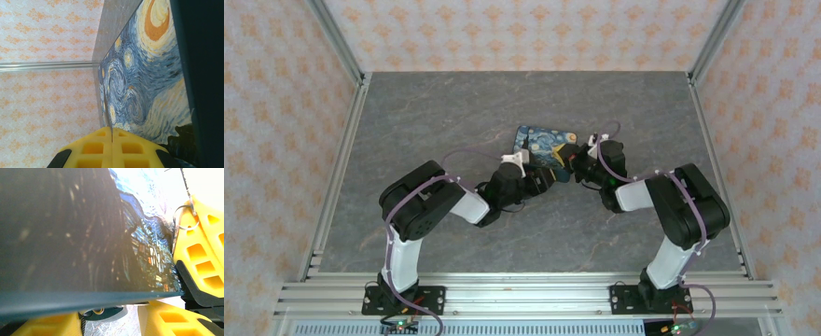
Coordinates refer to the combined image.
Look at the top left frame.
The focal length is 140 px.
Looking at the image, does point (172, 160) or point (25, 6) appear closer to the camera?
point (172, 160)

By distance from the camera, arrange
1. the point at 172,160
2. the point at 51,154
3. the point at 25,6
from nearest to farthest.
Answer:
the point at 172,160 → the point at 25,6 → the point at 51,154

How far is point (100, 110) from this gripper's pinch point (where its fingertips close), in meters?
0.606

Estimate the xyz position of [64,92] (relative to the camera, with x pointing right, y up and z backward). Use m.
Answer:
(-0.278, -0.053, -0.773)

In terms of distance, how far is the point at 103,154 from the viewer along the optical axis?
0.197 ft

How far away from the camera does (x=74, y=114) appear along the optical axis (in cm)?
74.4

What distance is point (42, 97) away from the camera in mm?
736

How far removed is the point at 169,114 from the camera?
2.69 inches

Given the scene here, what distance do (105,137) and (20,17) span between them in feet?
1.840

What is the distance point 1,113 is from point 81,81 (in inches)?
16.60

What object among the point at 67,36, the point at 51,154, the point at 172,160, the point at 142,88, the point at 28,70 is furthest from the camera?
the point at 28,70

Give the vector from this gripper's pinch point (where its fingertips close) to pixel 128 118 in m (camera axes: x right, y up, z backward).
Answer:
(0.012, 0.005, -0.022)

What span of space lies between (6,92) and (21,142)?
274mm

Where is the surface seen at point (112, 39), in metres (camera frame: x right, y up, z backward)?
(-0.005, 0.123, -0.385)

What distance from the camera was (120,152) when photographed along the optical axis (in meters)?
0.062

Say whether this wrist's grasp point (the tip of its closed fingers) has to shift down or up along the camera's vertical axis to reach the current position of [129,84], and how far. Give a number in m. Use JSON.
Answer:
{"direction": "up", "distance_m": 0.034}

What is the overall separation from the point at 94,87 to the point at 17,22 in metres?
0.477

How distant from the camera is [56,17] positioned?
48.8cm

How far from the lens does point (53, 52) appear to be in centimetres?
69.7

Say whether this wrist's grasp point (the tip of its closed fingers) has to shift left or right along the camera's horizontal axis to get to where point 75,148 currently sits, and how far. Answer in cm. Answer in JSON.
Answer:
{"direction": "left", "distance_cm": 1.9}

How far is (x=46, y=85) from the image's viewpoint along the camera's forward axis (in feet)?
2.501

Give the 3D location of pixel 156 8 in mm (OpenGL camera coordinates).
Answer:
(22, 39, -72)

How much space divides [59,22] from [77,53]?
0.776 feet

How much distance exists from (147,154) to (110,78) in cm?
10.3

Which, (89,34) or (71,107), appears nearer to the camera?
(89,34)

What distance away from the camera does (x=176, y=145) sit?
2.55 inches
